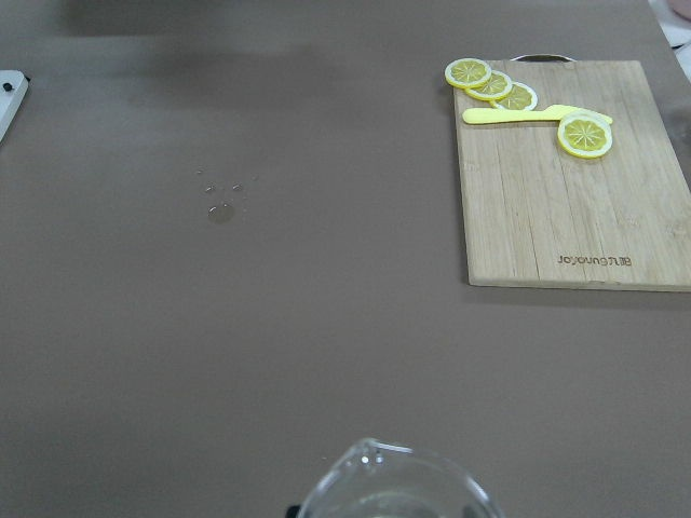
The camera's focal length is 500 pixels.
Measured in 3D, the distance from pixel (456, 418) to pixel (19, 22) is 84.5 centimetres.
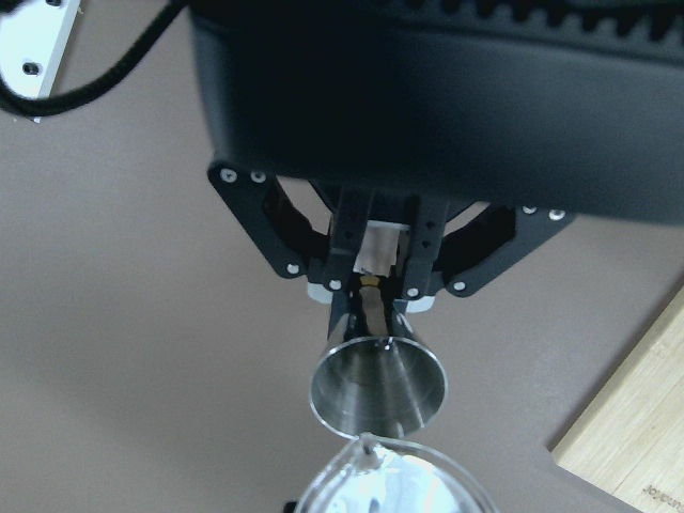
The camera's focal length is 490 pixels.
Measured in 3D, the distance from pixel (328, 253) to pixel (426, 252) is 3.8 centimetres.
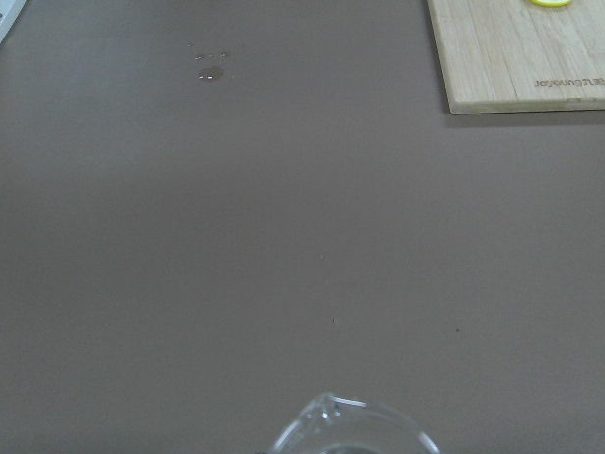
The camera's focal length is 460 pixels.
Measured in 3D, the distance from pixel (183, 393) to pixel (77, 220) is 20.5 centimetres.
